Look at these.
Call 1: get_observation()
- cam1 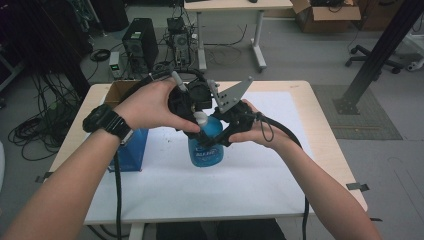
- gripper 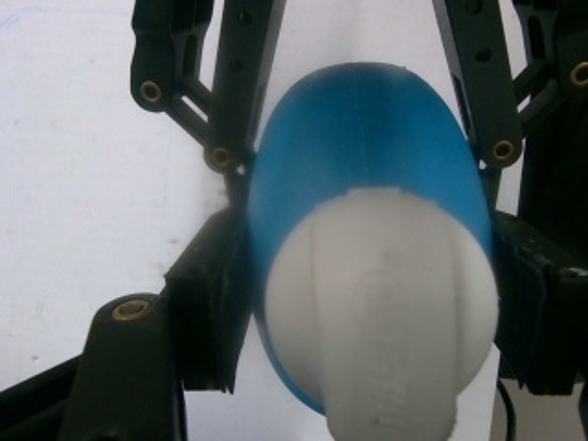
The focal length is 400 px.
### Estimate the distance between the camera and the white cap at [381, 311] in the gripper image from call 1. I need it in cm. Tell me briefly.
It's about 5.6 cm away.

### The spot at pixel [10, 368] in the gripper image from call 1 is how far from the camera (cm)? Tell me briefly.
Around 38.8 cm.

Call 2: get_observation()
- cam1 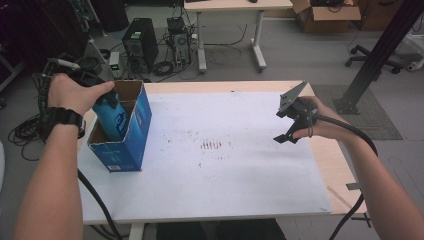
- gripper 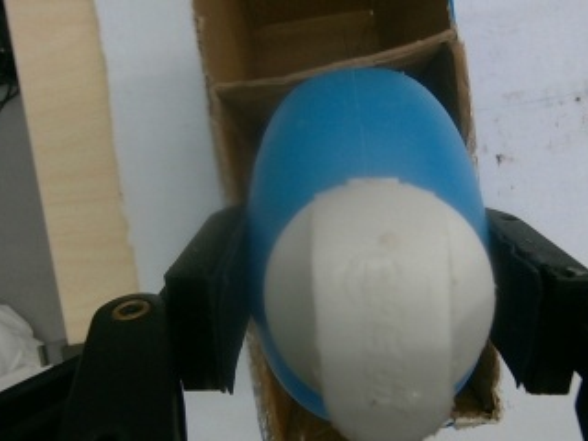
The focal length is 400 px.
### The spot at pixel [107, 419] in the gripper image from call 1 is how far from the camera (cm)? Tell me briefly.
5.2 cm, roughly.

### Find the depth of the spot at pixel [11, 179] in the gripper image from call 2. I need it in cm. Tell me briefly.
Looks like 108.1 cm.

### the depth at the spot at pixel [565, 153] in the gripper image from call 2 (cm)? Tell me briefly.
About 29.6 cm from the camera.

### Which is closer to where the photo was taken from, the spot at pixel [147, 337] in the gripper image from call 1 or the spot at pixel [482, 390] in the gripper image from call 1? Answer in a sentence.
The nearer one is the spot at pixel [147, 337] in the gripper image from call 1.

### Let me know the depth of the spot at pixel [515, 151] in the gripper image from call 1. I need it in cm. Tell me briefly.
Approximately 9.6 cm.

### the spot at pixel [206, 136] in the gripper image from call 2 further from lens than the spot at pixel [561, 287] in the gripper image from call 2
yes

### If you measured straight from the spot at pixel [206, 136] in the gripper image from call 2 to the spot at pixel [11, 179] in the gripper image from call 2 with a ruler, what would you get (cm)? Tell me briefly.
Around 100.0 cm.

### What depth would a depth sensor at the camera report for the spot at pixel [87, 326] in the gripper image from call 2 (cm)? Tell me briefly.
About 36.6 cm.

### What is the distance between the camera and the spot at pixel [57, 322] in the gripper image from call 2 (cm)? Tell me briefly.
107.7 cm from the camera.

